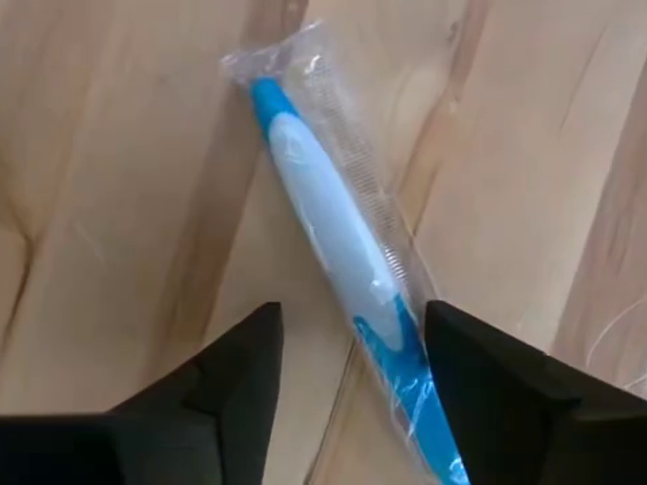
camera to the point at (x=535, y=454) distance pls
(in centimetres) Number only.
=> 6.3
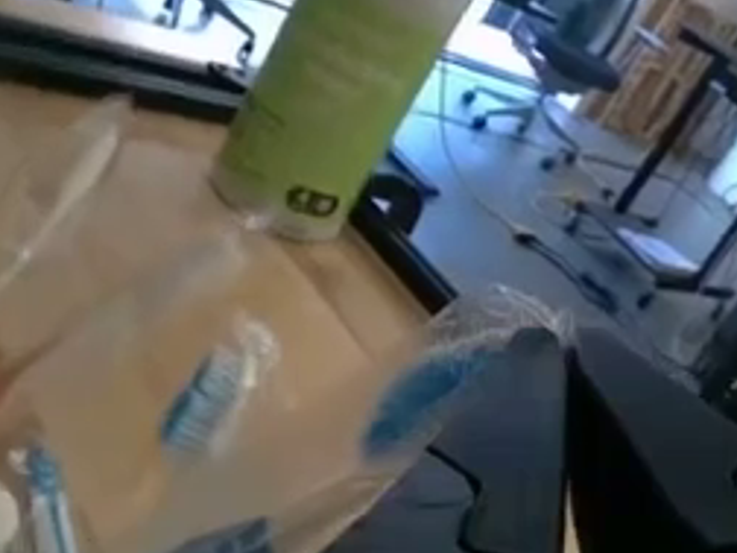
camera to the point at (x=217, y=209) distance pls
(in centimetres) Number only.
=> 66.3
